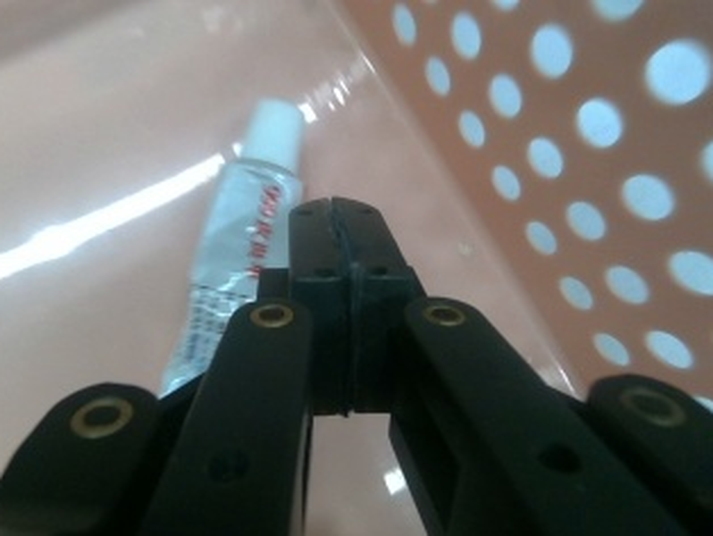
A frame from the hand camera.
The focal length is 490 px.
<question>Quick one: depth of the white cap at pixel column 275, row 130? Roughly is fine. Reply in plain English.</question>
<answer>It's roughly 13 cm from the lens.</answer>
